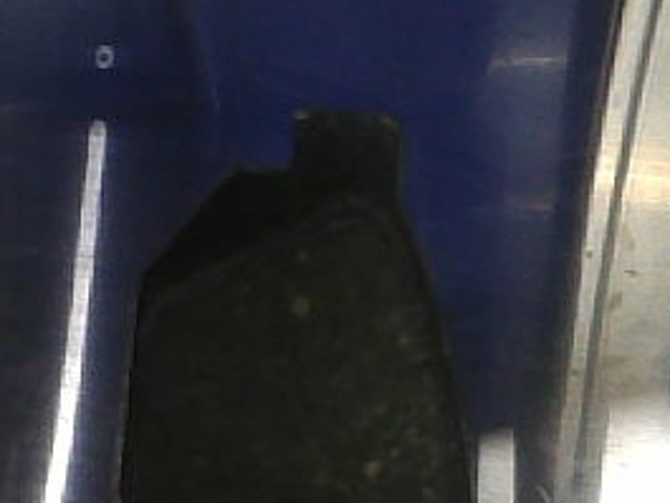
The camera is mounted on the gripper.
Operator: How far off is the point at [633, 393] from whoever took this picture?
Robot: 0.390 meters
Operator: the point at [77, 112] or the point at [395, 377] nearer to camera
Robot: the point at [395, 377]
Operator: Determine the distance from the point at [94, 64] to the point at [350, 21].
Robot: 0.112 meters
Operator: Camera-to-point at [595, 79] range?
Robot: 0.519 meters
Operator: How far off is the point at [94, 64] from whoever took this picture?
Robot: 0.528 meters
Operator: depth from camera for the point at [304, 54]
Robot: 0.534 meters
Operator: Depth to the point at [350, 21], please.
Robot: 0.554 meters
